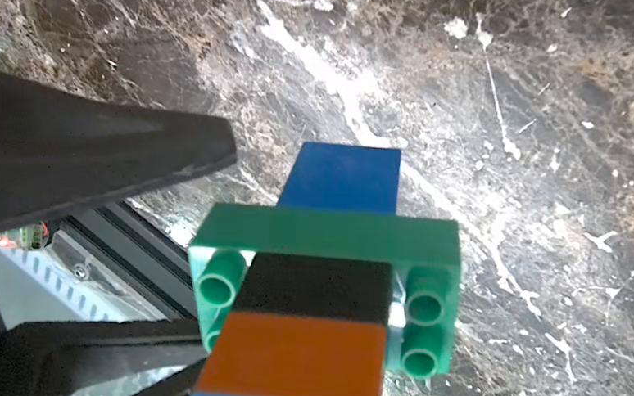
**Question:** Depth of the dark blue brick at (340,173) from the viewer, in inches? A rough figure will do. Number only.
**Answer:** 6

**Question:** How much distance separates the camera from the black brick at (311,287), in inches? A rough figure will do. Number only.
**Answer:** 5

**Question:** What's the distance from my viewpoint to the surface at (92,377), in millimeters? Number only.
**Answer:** 173

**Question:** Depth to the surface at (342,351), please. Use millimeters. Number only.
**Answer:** 102

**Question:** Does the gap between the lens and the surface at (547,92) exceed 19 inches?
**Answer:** no

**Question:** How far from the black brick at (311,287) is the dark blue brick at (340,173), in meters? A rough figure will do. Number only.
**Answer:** 0.05

